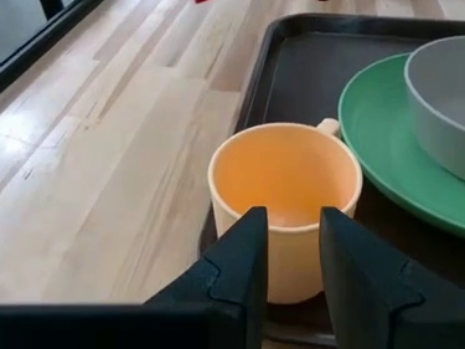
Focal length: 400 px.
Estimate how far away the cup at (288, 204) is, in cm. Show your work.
Physical span ≈ 10.9 cm
Edge pixels: (275, 123), (305, 298)
Span in pixels = √((305 - 275)² + (298 - 123)²) = 178 px
Depth = focal length × physical span / span in pixels = 400 × 10.9 / 178 = 24.5 cm
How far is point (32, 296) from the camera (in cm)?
27.2
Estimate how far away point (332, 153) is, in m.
0.247
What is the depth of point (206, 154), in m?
0.377
